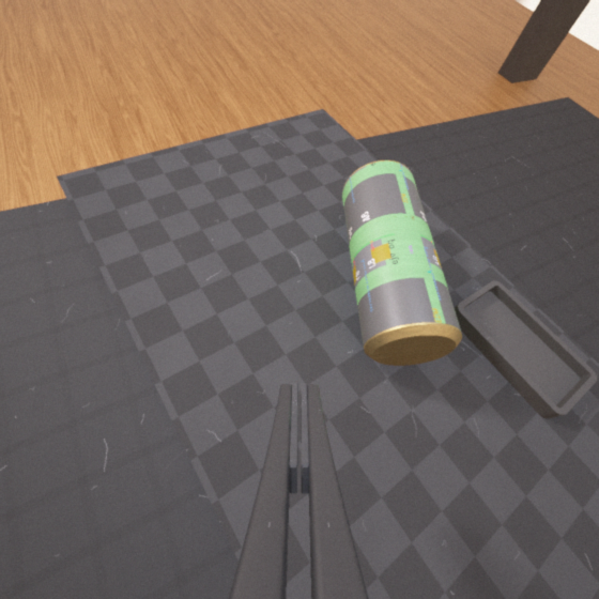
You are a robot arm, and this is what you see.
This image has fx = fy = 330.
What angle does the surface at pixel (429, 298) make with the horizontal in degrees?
3

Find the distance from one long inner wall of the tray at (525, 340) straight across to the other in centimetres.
4.0

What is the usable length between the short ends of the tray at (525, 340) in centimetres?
7.8

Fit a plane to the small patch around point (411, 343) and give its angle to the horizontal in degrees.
90

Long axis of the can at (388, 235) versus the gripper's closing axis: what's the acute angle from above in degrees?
88

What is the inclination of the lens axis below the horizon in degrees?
58

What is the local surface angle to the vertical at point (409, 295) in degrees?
71

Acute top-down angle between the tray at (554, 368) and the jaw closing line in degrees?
56

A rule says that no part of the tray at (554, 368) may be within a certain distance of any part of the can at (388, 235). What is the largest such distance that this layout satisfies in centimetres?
2.3

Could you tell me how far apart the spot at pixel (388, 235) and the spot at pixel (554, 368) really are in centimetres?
14.4

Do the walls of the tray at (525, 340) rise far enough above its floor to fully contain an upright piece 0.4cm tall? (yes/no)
Yes

